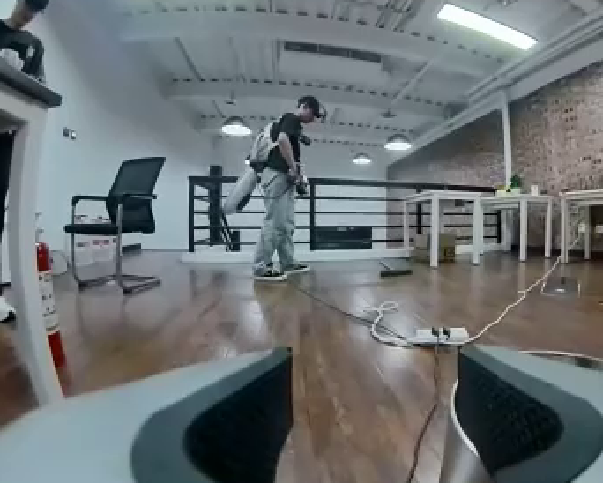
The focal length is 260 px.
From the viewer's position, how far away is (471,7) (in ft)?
6.267

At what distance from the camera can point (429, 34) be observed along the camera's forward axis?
2.571m

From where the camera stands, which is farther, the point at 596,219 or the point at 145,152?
the point at 145,152

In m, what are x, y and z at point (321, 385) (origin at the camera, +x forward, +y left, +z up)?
(0.720, -0.042, -0.409)

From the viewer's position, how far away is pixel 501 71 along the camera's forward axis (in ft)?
8.143

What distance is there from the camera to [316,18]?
2600mm

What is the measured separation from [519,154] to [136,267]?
16.455ft

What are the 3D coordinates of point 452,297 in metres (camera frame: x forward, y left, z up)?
(1.381, -0.866, -0.347)

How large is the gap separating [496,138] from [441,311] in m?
3.768

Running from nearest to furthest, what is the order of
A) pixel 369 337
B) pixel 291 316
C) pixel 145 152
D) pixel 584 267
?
pixel 369 337
pixel 291 316
pixel 584 267
pixel 145 152

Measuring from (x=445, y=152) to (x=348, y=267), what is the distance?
3.969m

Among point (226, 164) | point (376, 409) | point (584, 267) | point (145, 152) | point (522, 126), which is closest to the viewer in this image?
point (376, 409)

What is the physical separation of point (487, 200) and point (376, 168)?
145.79 inches

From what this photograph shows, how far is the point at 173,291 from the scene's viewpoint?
1791mm

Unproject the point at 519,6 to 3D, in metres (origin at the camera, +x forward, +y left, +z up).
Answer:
(1.606, -2.203, 2.626)

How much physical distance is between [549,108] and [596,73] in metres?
0.806

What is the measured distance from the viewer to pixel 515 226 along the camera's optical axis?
10.175ft

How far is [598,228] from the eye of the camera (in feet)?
5.777

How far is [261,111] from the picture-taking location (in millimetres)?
5599

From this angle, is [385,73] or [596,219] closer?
[596,219]

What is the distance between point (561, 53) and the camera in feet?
5.955

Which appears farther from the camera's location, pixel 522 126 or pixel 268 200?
pixel 522 126

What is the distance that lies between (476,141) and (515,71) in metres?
1.536
